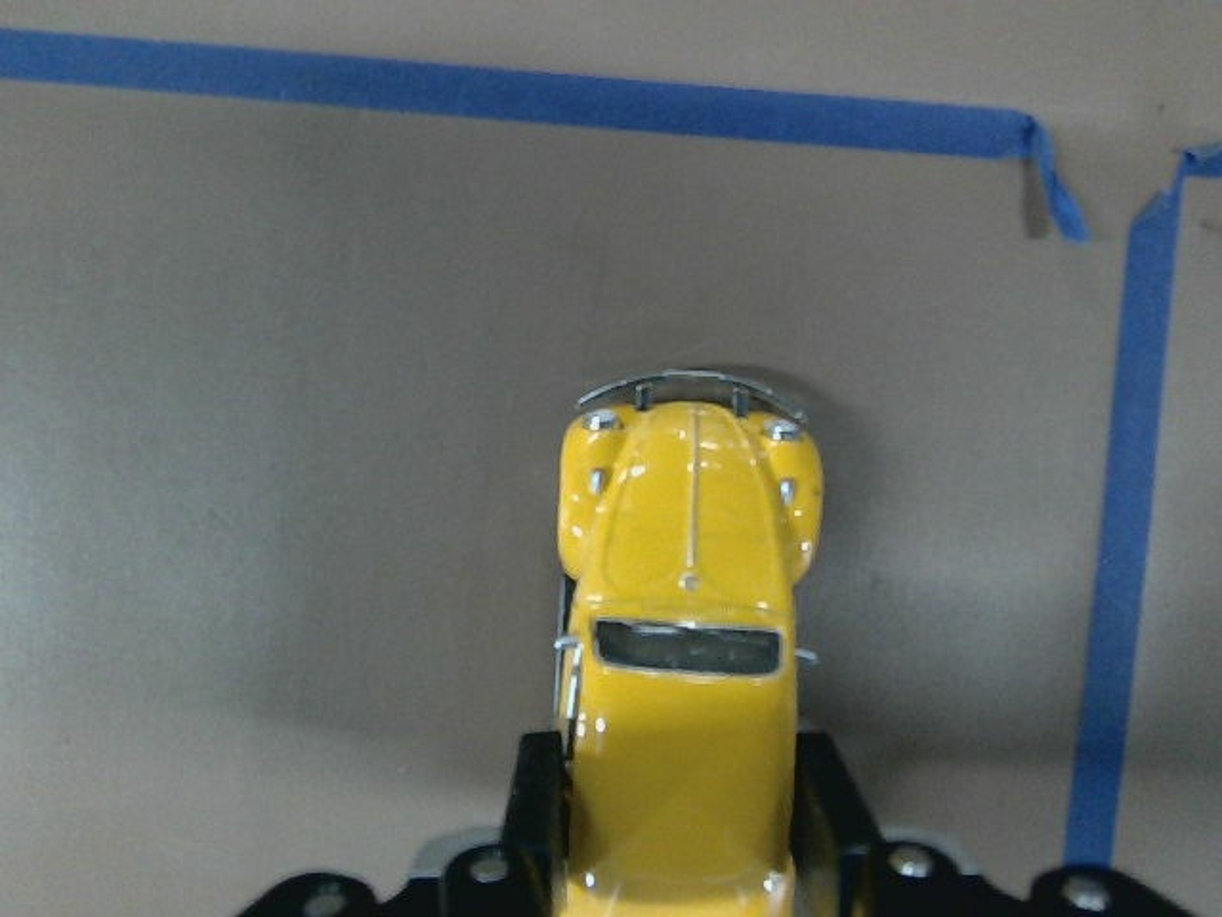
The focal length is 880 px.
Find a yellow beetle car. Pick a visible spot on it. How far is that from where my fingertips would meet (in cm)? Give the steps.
Where the fingertips would meet: at (684, 779), depth ≈ 16.0 cm
Yellow beetle car: at (686, 652), depth ≈ 14.0 cm
Ahead = object depth - fingertip depth = 14.0 - 16.0 = -2.0 cm
Right of the fingertips ≈ -0.1 cm
Down from the fingertips ≈ -2.8 cm
Total distance = sqrt(ahead^2 + right^2 + down^2) = sqrt((-2.0)^2 + (-0.1)^2 + (-2.8)^2) = 3.4 cm
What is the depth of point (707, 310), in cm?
18.1
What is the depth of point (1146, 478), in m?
0.183
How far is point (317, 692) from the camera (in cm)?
18.4
